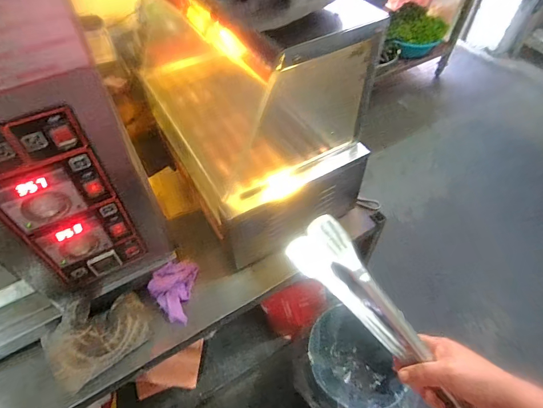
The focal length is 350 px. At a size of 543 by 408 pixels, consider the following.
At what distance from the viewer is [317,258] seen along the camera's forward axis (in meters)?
0.471

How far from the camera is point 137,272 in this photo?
730 millimetres

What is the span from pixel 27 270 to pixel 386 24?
0.713 metres

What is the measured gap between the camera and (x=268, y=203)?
2.409 ft

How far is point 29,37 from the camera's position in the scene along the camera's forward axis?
33.6 centimetres

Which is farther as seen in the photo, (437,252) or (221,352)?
(437,252)

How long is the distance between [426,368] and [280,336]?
0.881 metres

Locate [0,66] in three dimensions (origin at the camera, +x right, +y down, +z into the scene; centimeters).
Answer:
(-27.4, -13.9, 34.2)

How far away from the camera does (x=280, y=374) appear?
4.112ft

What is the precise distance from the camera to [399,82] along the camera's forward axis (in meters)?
2.254

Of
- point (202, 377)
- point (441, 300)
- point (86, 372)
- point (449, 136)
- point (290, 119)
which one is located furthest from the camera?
point (449, 136)

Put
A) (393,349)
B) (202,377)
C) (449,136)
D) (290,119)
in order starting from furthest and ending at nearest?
(449,136), (202,377), (290,119), (393,349)

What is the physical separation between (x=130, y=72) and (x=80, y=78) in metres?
0.711

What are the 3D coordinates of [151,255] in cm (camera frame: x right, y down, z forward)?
(-24.5, 10.4, 70.6)

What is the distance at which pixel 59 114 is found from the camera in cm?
41.4

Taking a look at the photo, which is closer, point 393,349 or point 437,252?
point 393,349

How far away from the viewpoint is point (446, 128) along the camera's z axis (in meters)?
2.182

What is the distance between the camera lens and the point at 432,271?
163.1 cm

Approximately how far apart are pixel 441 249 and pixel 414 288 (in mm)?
223

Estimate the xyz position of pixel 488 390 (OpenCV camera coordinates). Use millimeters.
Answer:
(232, 198, 383)

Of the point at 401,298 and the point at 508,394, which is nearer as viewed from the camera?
the point at 508,394

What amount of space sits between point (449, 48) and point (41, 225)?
8.786 ft

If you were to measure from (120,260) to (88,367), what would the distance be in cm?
19.8
